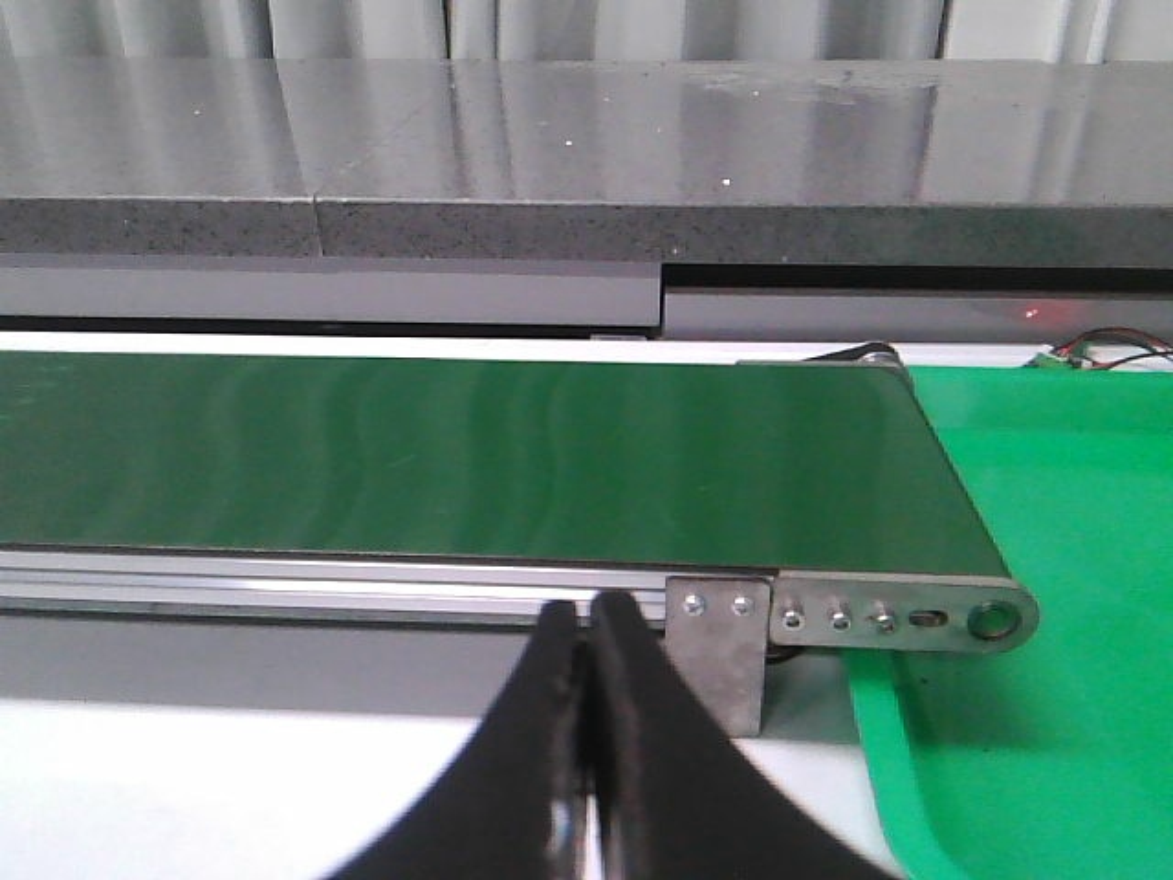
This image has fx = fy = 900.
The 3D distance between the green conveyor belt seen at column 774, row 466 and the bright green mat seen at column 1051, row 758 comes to 5.3 inches.
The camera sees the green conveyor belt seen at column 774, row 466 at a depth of 13.7 inches.
